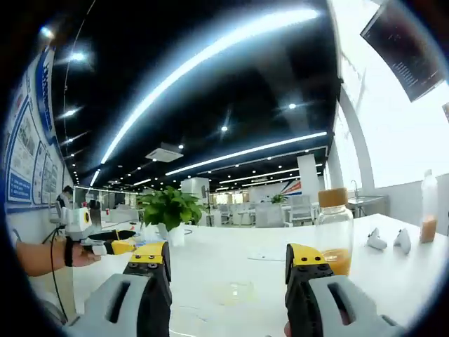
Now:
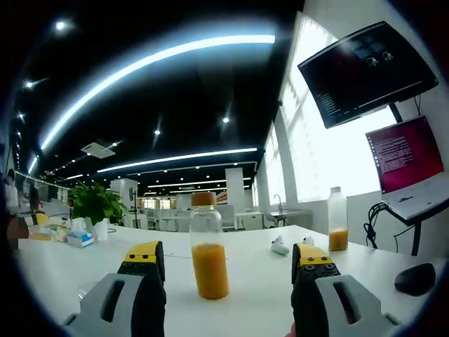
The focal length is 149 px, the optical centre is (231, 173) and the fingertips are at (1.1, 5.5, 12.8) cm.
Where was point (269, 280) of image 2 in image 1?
[372, 280]
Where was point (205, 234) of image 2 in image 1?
[339, 237]
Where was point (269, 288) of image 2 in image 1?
[376, 290]
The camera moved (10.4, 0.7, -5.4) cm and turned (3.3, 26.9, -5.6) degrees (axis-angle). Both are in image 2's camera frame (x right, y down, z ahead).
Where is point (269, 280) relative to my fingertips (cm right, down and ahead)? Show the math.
Same point in image 1: (372, 280)
Lens distortion: too large to triangulate
Estimated depth ≈ 27.9 cm
Right of the camera ≈ 8.9 cm
Down from the camera ≈ 25.4 cm
Offset = (right, down, depth) − fingertips = (8.9, 25.4, 27.9) − (1.1, 5.5, 12.8) = (7.8, 19.9, 15.1) cm
Is that point where the fingertips would close? no
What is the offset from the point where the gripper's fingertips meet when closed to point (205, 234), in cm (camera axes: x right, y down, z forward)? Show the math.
Same point in image 1: (339, 237)
Lens distortion: too large to triangulate
Estimated depth ≈ 25.3 cm
Right of the camera ≈ -4.8 cm
Down from the camera ≈ 11.2 cm
Offset = (right, down, depth) − fingertips = (-4.8, 11.2, 25.3) − (1.1, 5.5, 12.8) = (-5.9, 5.7, 12.5) cm
Is that point where the fingertips would close? no
